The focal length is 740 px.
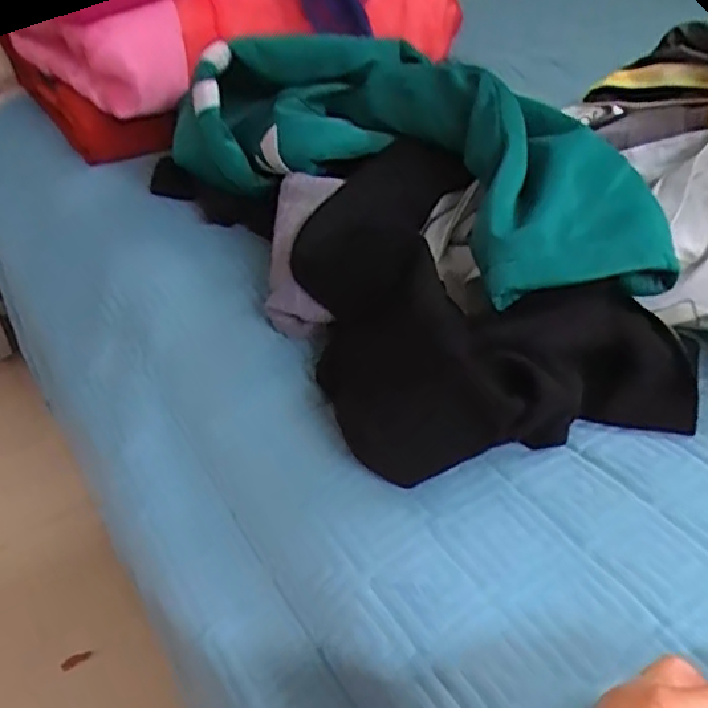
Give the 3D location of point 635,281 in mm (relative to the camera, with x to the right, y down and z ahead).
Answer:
(202, -52, 534)

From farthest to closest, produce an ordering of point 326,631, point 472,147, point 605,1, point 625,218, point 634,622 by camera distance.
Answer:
point 605,1 > point 472,147 > point 625,218 > point 326,631 > point 634,622

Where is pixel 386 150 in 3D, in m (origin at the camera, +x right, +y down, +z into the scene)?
(0.030, -0.186, 0.679)

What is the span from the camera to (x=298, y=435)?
0.58 m

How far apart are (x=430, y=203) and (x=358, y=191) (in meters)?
0.07

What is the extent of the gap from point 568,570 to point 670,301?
0.24 meters

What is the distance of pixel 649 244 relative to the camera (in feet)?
1.70

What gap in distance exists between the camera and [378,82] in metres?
0.72

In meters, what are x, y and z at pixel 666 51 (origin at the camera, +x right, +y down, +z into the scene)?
(0.266, -0.258, 0.635)

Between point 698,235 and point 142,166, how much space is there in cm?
71.6

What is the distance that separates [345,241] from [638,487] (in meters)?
0.30

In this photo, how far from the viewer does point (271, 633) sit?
1.673ft

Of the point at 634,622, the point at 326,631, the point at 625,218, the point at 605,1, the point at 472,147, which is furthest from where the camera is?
the point at 605,1

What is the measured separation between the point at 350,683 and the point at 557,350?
0.26m

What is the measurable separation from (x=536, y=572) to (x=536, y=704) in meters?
0.08

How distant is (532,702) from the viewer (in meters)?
0.40

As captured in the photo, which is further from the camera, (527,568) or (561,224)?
(561,224)

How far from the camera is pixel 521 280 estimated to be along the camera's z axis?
0.50 metres

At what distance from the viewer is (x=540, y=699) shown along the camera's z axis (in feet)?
1.33

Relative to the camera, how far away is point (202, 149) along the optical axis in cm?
71.9

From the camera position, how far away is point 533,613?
441mm

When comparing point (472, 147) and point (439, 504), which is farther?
point (472, 147)

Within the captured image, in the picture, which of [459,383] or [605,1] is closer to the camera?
[459,383]
